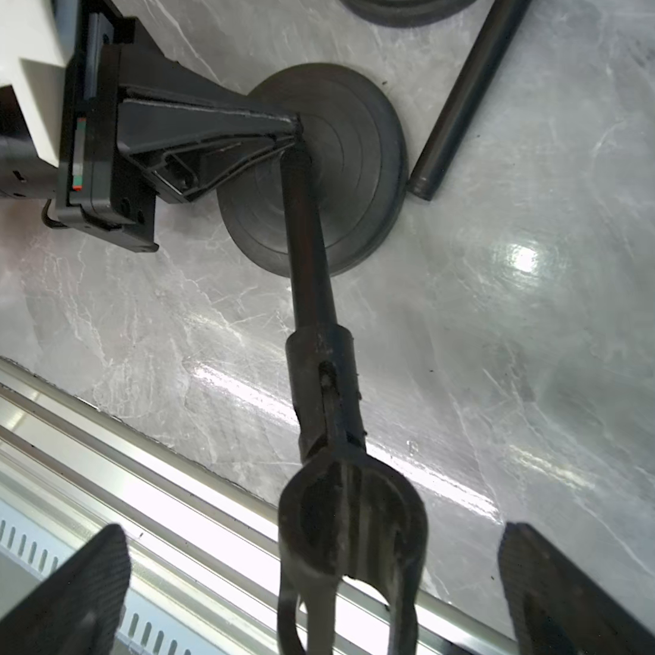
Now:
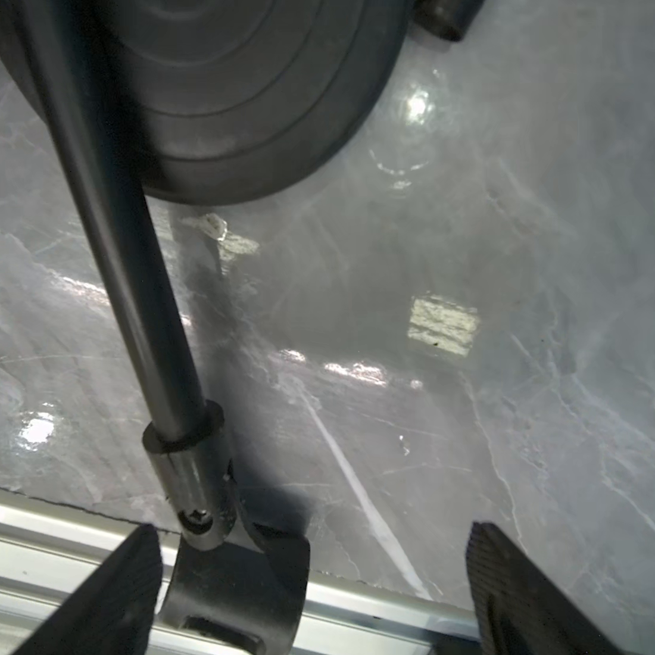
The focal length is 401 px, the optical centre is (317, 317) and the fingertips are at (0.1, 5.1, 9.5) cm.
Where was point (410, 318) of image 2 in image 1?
[414, 353]
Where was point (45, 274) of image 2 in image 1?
[216, 314]
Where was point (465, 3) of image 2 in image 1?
[428, 184]
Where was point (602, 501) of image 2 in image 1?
[578, 519]
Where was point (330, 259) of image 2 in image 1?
[365, 312]
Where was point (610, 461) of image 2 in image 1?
[577, 480]
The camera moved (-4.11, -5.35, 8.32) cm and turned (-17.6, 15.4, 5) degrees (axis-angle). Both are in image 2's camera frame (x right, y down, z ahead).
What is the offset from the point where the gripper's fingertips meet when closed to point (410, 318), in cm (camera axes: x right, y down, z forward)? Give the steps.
Same point in image 1: (414, 353)
Lens distortion: small
With the camera's turn undone = (414, 353) rotated by (17.6, -15.4, -5) degrees = (302, 225)
Shift in x = 302 - 410 = -108 px
Pixels from centre = 302 - 317 = -15 px
Depth = (focal length * move right - pixels from centre * move ahead) / shift = (401 * (-4.11) - (-15) * 8.32) / (-108) = (-1648.11 - (-124.8)) / (-108) = -1523.31 / (-108) = 14.1 cm
Right of the camera = (x - centre x) * depth / focal length = (410 - 317) * 14.1 / 401 = 3.3 cm
Down from the camera = (y - centre y) * depth / focal length = (318 - 317) * 14.1 / 401 = 0.0 cm
From the fingertips = (right, down, depth) - fingertips = (3.3, 0.0, 14.1) - (0.1, 5.1, 9.5) = (3.2, -5.1, 4.6) cm
Between the fingers? no
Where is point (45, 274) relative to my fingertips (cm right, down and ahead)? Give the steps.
Same point in image 1: (216, 314)
Lens distortion: small
With the camera's turn undone = (216, 314) rotated by (17.6, -15.4, -5) degrees = (74, 194)
Shift in y = 194 - 274 = -80 px
Pixels from centre = 194 - 317 = -123 px
Depth = (focal length * move down - pixels from centre * move ahead) / shift = (401 * (-5.35) - (-123) * 8.32) / (-80) = (-2145.35 - (-1023.36)) / (-80) = -1121.99 / (-80) = 14.0 cm
Right of the camera = (x - centre x) * depth / focal length = (45 - 317) * 14.0 / 401 = -9.5 cm
Down from the camera = (y - centre y) * depth / focal length = (274 - 317) * 14.0 / 401 = -1.5 cm
From the fingertips = (right, down, depth) - fingertips = (-9.5, -1.5, 14.0) - (0.1, 5.1, 9.5) = (-9.6, -6.6, 4.5) cm
Between the fingers? no
